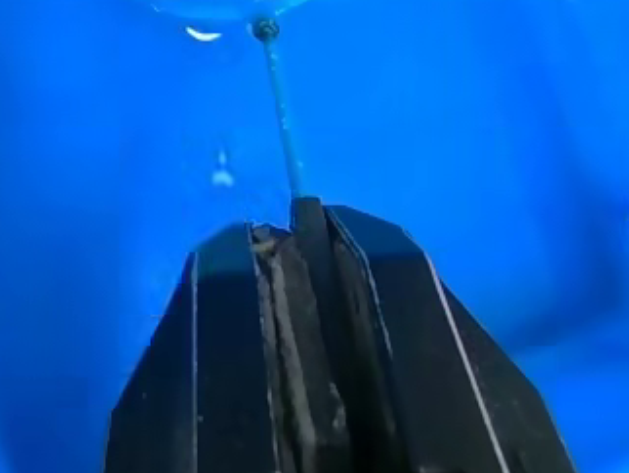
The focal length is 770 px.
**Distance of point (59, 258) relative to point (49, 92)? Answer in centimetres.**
3.6cm

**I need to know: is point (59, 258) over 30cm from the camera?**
nope

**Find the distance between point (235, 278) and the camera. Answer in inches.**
2.9in

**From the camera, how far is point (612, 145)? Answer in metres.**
0.207m

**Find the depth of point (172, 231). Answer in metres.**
0.166m

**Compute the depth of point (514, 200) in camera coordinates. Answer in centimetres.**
20.2cm

